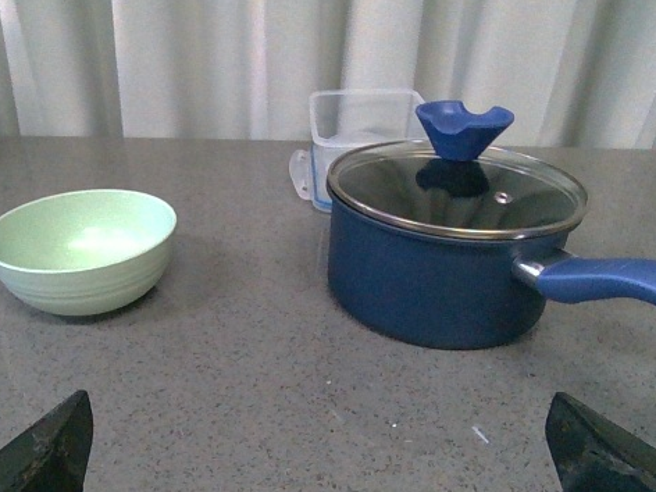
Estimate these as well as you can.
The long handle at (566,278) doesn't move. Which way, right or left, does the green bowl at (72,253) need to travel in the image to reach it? right
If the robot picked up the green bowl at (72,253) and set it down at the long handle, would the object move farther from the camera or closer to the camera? closer
